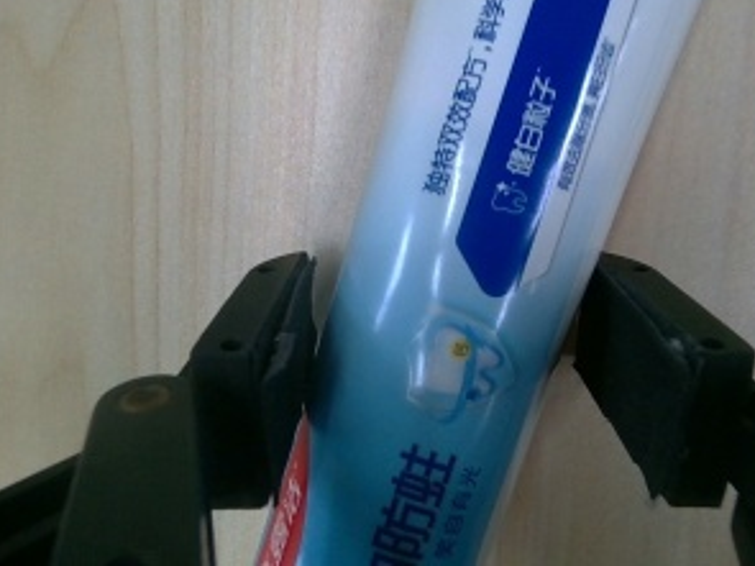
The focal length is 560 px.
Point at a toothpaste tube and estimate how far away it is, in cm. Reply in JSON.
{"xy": [546, 32], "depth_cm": 7.2}
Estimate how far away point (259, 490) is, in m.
0.07
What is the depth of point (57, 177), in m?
0.12
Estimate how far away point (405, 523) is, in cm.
7.6
